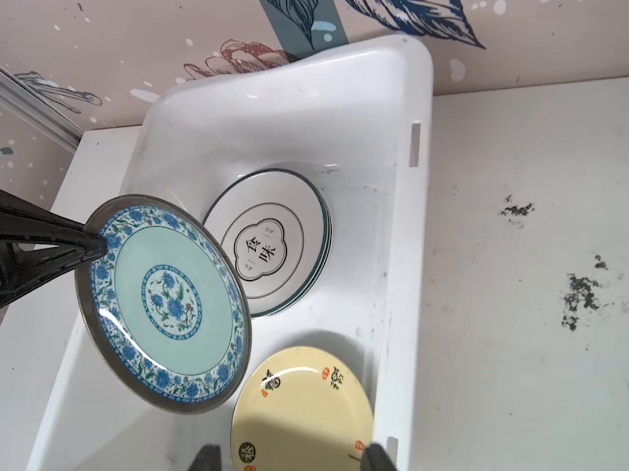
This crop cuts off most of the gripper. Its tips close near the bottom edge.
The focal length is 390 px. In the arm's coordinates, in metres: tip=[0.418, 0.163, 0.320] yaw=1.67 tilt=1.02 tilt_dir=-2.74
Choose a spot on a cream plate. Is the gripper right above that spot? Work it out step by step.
Cream plate: pixel (301, 428)
Going straight down, the gripper lands at: (438, 457)
Offset right in the image: about -0.124 m
Offset up in the image: about 0.025 m
Image right, in the arm's axes = (cos(yaw), sin(yaw)) = (cos(1.67), sin(1.67)) = (-0.099, 0.995)
Image up, in the arm's axes = (-sin(yaw), cos(yaw)) = (-0.995, -0.099)
Move = offset right * image right + offset up * image up = -0.124 * (-0.099, 0.995) + 0.025 * (-0.995, -0.099) = (-0.013, -0.126) m
New position = tip + move = (0.418, 0.163) + (-0.013, -0.126) = (0.405, 0.037) m
Distance to move = sqrt((-0.013)^2 + (-0.126)^2) = 0.127 m
Lined up (within 0.02 m)? 0.127 >= 0.02, so no
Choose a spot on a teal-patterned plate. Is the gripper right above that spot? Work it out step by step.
Teal-patterned plate: pixel (159, 293)
Going straight down, the gripper lands at: (438, 457)
Offset right in the image: about -0.159 m
Offset up in the image: about 0.103 m
Image right, in the arm's axes = (cos(yaw), sin(yaw)) = (cos(1.67), sin(1.67)) = (-0.099, 0.995)
Image up, in the arm's axes = (-sin(yaw), cos(yaw)) = (-0.995, -0.099)
Move = offset right * image right + offset up * image up = -0.159 * (-0.099, 0.995) + 0.103 * (-0.995, -0.099) = (-0.087, -0.168) m
New position = tip + move = (0.418, 0.163) + (-0.087, -0.168) = (0.331, -0.005) m
Distance to move = sqrt((-0.087)^2 + (-0.168)^2) = 0.189 m
Lined up (within 0.02 m)? 0.189 >= 0.02, so no
